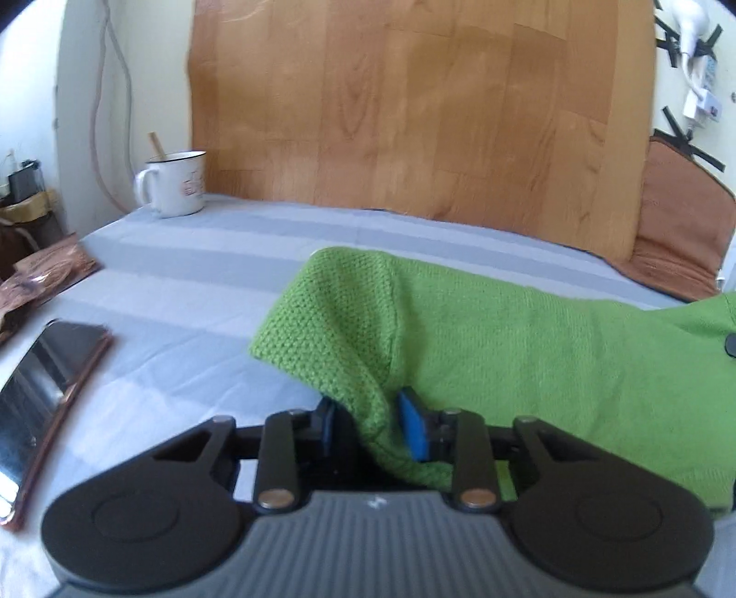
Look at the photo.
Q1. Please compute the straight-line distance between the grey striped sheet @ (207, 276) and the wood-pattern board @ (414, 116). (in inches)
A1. 14.2in

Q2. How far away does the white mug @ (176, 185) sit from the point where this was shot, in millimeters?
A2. 390mm

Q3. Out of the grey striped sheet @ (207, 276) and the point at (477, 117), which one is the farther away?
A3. the point at (477, 117)

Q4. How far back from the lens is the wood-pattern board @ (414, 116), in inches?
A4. 16.9in

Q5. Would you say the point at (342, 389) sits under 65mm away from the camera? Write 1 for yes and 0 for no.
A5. 0

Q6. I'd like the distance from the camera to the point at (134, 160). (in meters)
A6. 0.476m

